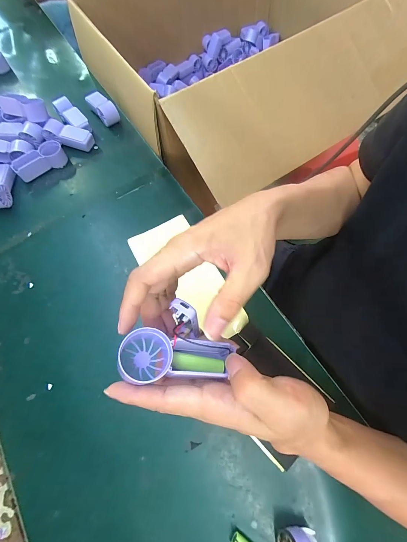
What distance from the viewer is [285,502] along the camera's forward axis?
0.303 meters

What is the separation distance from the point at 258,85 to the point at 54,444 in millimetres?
635

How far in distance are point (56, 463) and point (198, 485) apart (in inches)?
6.91

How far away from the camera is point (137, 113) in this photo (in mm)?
503

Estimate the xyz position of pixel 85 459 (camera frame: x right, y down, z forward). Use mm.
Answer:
(-144, 229, 313)

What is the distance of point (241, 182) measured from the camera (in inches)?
19.62

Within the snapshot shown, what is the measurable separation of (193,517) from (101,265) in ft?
1.169

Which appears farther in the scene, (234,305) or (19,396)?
(19,396)

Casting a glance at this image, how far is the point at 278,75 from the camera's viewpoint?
445 millimetres

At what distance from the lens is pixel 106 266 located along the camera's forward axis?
41.5cm

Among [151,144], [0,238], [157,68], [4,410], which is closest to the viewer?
[4,410]

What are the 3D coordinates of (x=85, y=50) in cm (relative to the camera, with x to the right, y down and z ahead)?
(-28.6, -53.7, 59.7)

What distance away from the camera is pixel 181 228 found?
0.435 meters

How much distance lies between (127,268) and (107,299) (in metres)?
0.059

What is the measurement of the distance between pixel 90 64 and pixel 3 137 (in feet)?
0.951

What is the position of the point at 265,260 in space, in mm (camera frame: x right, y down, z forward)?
(48, -8, 189)

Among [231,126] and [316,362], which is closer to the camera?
[316,362]

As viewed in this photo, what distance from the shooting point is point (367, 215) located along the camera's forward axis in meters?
0.295

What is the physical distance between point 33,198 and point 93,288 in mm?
230

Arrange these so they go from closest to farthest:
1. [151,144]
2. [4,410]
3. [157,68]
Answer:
1. [4,410]
2. [151,144]
3. [157,68]

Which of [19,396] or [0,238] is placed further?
[0,238]

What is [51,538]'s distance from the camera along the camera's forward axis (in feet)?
0.940

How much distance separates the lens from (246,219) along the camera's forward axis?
204 millimetres
